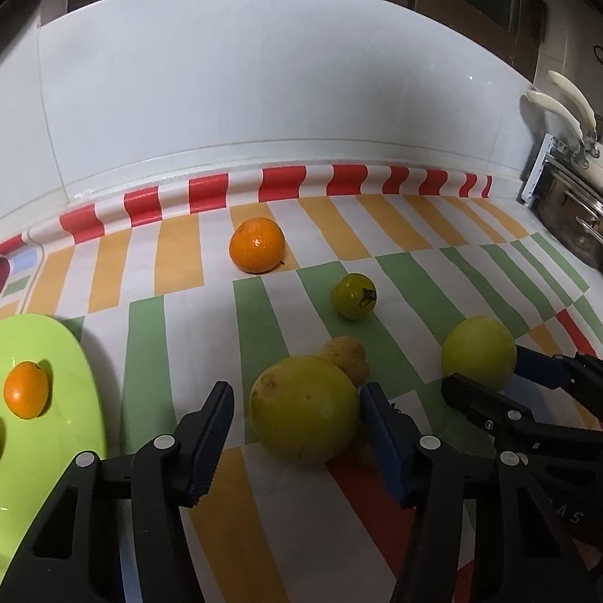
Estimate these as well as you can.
### Does the big yellow-green fruit at column 303, row 402 come in narrower than 8 cm? Write 1 for yes and 0 for no.
1

### What camera-frame translation would place the big yellow-green fruit at column 303, row 402 exactly where the small tan fruit at column 344, row 350 is (left/right, up/down, forward/back)? (in centimeters)
Right 2.2 cm, then up 1.4 cm, then forward 4.2 cm.

